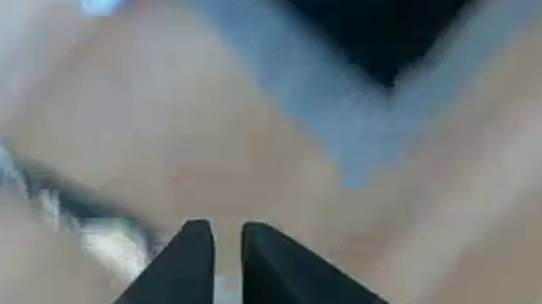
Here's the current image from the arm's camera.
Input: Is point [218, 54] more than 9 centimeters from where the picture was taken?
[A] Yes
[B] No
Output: A
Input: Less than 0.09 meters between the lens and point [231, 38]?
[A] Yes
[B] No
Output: B
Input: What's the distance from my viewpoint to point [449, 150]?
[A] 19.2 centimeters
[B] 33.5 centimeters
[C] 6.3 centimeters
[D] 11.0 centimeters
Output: A
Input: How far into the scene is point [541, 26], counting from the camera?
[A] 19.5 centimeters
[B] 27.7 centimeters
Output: A
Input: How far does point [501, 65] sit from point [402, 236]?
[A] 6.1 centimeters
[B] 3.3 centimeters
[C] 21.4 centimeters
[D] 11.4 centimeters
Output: A
